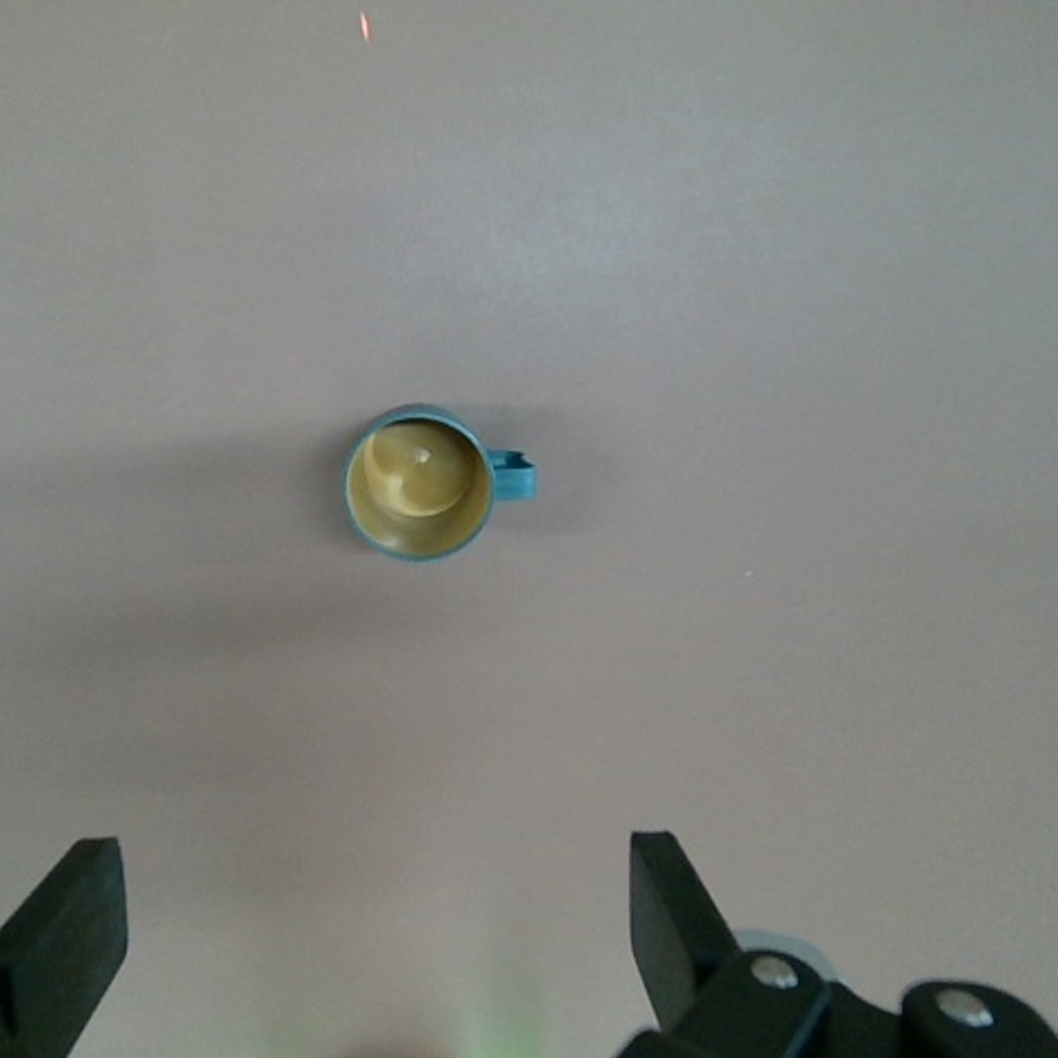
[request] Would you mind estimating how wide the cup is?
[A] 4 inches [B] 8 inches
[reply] A
